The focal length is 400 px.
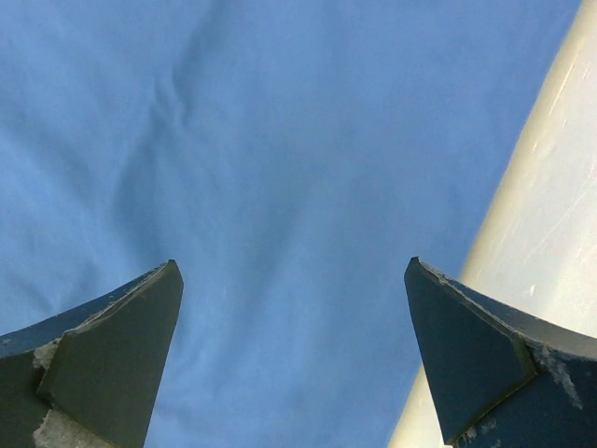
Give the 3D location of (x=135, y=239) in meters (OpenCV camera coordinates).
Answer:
(-0.103, 0.010, 0.254)

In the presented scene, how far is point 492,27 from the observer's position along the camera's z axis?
1.089 feet

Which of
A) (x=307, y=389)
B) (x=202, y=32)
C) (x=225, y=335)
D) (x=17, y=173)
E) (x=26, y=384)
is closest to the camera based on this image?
(x=26, y=384)

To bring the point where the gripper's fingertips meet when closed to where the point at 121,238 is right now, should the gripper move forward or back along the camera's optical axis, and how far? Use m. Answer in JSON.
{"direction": "forward", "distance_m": 0.101}

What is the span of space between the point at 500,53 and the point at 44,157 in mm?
351

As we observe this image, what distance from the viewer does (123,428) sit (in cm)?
10.0

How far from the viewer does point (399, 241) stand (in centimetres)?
33.0

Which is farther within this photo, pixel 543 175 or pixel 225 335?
pixel 543 175

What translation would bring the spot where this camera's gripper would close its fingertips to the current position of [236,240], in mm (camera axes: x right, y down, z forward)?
(-41, -6, 130)

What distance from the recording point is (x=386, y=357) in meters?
0.341

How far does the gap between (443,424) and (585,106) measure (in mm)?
329

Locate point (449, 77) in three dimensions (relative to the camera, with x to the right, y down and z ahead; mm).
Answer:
(122, -118, 325)

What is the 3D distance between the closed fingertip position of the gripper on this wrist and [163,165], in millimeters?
143

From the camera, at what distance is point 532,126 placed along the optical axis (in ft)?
1.187

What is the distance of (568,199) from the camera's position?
0.313 m

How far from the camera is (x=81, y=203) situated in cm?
24.0

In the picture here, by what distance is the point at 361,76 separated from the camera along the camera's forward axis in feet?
0.972

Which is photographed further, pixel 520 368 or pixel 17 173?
pixel 17 173

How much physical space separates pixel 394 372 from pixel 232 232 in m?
0.189

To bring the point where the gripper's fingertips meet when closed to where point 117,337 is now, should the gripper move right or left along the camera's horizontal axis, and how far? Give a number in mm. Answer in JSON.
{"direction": "left", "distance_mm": 41}

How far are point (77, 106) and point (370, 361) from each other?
282 millimetres

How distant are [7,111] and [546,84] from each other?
16.42 inches

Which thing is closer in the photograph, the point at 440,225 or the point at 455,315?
the point at 455,315

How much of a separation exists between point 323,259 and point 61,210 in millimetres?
177

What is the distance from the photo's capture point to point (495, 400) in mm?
84

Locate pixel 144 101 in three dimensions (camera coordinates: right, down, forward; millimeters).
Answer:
(-94, -74, 244)

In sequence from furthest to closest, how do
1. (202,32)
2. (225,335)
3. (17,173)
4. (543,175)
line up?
(543,175) > (225,335) > (202,32) > (17,173)
